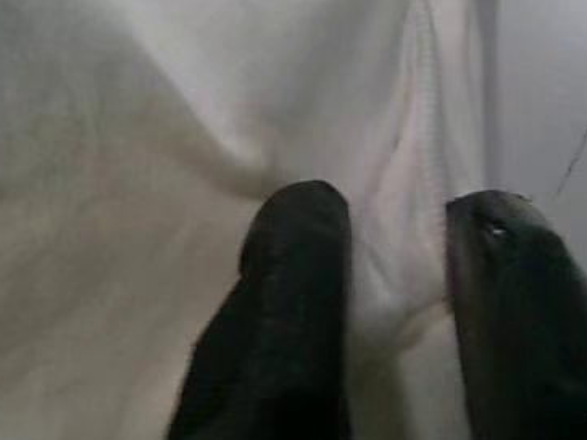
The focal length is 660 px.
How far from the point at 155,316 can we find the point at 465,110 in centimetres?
6.4

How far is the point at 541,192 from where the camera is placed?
10.7cm

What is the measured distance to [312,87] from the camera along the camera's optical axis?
0.360 feet

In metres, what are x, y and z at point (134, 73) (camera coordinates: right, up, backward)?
(-0.026, 0.024, -0.106)

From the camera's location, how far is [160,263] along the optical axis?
0.101m

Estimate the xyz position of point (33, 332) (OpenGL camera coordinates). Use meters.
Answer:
(-0.036, -0.015, -0.094)

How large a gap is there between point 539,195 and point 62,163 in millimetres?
77

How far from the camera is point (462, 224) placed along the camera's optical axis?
92mm

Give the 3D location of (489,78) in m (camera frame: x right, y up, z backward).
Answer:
(0.038, 0.027, -0.121)

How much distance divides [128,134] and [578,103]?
7.8 centimetres

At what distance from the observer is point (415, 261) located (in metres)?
0.100

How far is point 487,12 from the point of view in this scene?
0.128 meters

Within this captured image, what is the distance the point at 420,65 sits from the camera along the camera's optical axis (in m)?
0.115

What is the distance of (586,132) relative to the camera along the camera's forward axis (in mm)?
109

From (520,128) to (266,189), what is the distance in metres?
0.047

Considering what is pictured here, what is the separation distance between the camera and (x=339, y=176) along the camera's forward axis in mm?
109

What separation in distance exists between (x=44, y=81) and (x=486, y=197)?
70mm
